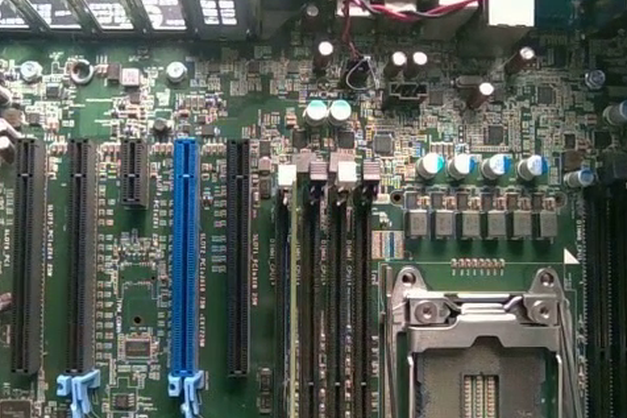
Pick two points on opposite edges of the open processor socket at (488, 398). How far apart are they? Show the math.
Real span ≈ 7.8 cm
Edge pixels: (386, 396), (579, 400)
Apparent span = √((579 − 386)² + (400 − 396)²) = 193 px
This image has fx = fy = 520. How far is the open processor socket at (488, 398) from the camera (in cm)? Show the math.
Distance from the camera = focal length × real span / apparent span = 520 × 7.8 / 193 = 21.0 cm
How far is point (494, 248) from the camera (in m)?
0.210
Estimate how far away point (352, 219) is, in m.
0.207
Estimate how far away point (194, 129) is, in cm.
21.0
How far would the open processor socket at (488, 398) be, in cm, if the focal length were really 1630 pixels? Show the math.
Distance from the camera = focal length × real span / apparent span = 1630 × 7.8 / 193 = 65.9 cm
